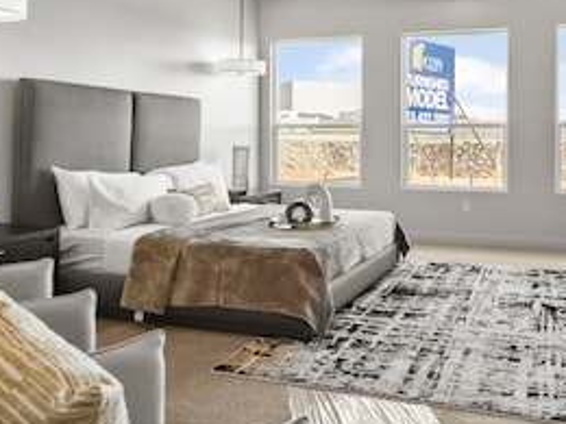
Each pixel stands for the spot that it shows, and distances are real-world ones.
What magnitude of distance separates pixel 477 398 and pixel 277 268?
4.30ft

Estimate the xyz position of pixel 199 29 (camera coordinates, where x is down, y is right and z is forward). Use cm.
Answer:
(-184, -81, 635)

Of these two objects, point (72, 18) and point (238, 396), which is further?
point (72, 18)

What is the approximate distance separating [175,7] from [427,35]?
2.64 m

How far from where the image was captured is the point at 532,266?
5348 millimetres

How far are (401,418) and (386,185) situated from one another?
4501mm

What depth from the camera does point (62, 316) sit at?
2.06 m

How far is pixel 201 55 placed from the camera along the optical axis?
642 cm

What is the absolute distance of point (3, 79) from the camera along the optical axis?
4.38 metres

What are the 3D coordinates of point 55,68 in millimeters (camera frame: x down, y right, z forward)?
(-1055, -1610, 4756)

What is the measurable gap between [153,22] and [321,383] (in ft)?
12.7

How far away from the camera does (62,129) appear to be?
15.4ft

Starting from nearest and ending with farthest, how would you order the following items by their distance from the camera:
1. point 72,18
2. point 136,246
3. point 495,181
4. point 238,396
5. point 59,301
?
1. point 59,301
2. point 238,396
3. point 136,246
4. point 72,18
5. point 495,181

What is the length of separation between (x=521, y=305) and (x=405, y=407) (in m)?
1.76

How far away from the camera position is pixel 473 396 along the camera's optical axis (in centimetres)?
281

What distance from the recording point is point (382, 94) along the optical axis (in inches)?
271

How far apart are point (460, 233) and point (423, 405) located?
13.5ft

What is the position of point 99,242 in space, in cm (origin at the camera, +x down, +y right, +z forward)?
(17, -113, 429)

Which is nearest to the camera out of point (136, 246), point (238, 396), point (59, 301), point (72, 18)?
point (59, 301)

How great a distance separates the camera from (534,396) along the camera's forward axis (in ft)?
9.11

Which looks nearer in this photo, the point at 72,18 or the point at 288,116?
the point at 72,18

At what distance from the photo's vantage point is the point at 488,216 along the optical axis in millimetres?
6468

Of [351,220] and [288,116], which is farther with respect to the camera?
[288,116]
